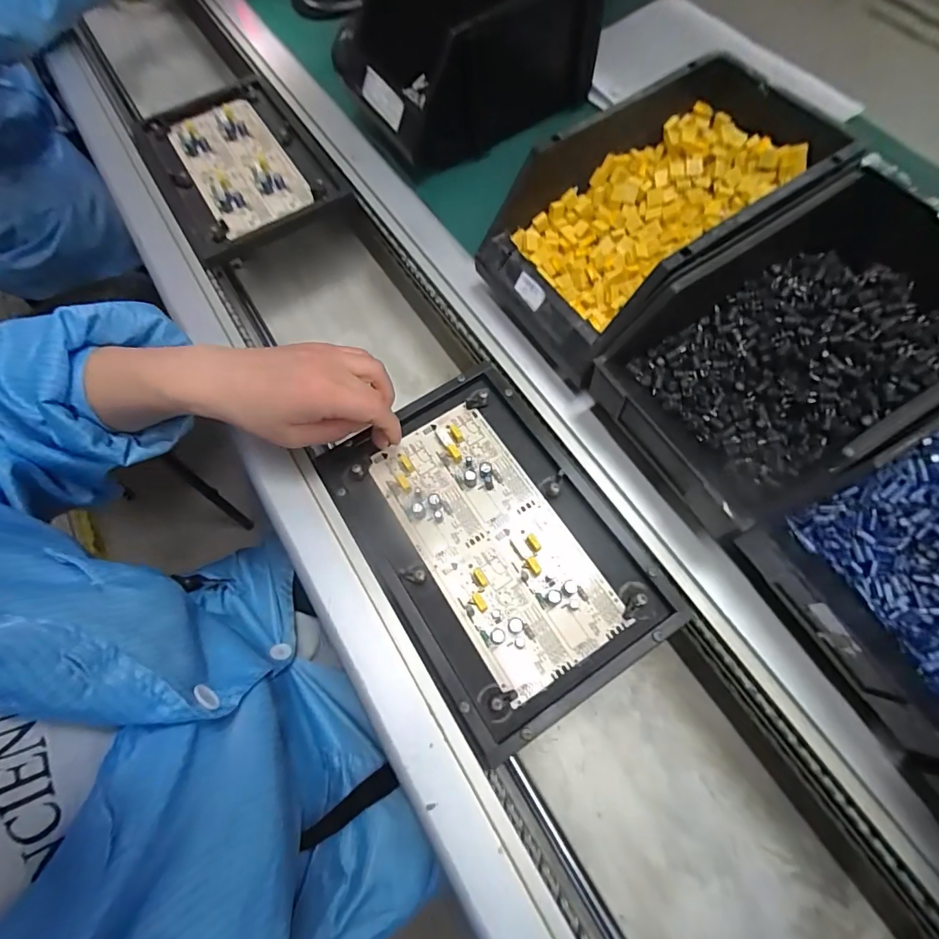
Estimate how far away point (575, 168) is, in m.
0.332
